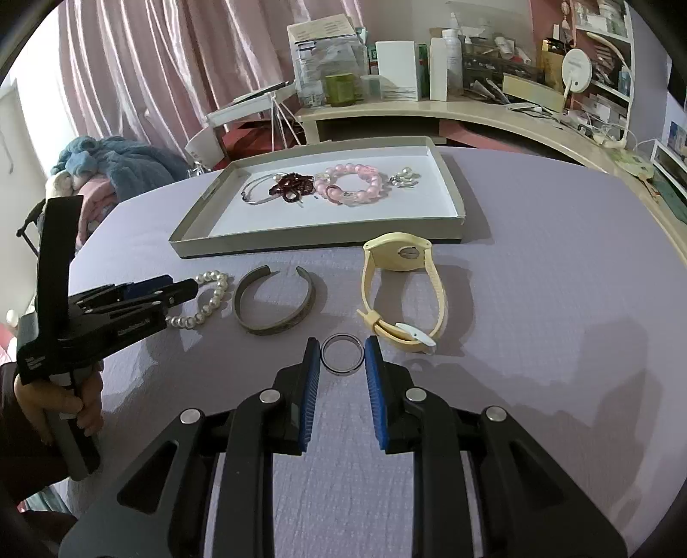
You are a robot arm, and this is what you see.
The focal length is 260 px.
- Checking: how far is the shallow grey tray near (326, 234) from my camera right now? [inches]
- About 8.5 inches.
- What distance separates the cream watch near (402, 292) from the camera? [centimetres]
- About 18.8 centimetres from the camera.
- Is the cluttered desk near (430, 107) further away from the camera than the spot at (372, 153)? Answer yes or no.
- yes
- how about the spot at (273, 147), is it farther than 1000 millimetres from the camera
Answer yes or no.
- no
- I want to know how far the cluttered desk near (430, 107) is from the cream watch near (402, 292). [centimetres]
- That's roughly 59.9 centimetres.
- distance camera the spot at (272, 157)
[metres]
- Roughly 0.352 metres from the viewpoint.
